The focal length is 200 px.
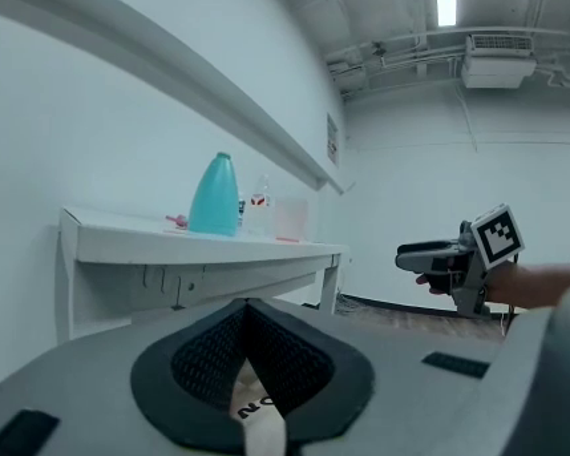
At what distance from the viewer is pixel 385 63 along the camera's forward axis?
2133 mm

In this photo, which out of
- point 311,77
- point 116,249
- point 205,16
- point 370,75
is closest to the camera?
point 116,249

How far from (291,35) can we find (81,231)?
214.1cm

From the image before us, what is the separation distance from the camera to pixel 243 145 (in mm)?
1148

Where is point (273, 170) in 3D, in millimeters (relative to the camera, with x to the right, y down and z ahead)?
(-82, -426, 1459)

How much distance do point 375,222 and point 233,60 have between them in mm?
2439

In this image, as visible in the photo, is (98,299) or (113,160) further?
(113,160)

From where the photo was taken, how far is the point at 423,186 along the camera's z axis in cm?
237.5

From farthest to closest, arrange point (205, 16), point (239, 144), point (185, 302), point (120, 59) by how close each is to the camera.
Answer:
point (239, 144)
point (205, 16)
point (120, 59)
point (185, 302)

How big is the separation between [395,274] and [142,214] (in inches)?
106.28

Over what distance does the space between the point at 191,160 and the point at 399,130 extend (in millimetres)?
2865

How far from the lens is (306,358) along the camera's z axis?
0.07 metres

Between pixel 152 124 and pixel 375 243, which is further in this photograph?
pixel 375 243

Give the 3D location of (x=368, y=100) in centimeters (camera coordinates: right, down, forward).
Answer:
(138.3, -191.8, 273.3)

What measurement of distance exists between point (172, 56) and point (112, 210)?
718 mm

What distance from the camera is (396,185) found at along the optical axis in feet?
8.29

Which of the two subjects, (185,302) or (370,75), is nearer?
(185,302)

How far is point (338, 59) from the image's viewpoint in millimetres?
2085

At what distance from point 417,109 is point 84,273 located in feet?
11.56

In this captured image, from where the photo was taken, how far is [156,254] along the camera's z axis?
0.13 m

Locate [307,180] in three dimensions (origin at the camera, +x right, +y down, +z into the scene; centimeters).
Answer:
(23.8, -48.2, 202.6)

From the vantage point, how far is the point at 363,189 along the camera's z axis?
8.911 ft

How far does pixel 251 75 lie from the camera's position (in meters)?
0.93
